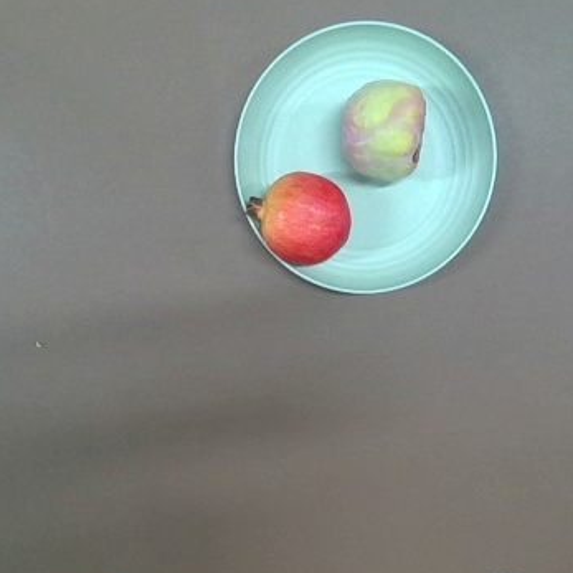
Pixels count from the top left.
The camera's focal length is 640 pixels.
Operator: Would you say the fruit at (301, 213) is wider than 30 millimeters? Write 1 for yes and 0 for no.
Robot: 1
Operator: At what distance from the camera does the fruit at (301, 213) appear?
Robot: 510 millimeters.
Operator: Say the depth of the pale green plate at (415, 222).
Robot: The pale green plate at (415, 222) sits about 577 millimeters away.
